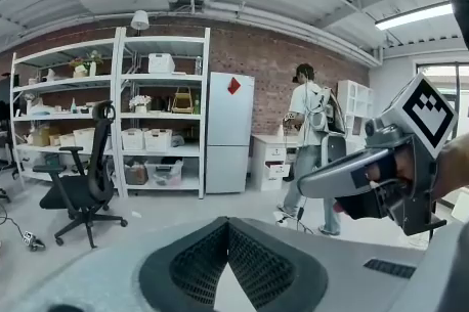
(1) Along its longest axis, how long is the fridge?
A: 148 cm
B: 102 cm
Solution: A
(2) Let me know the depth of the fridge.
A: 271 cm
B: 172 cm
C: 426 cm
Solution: B
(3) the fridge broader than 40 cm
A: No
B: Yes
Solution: B
